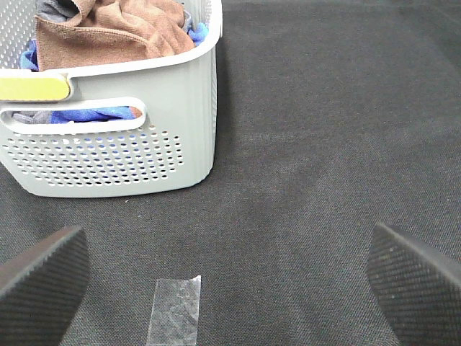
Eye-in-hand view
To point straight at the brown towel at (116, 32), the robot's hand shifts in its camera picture up.
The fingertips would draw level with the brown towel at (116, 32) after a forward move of 34.8 centimeters.
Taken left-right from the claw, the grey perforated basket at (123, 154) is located 10.2 centimeters left.
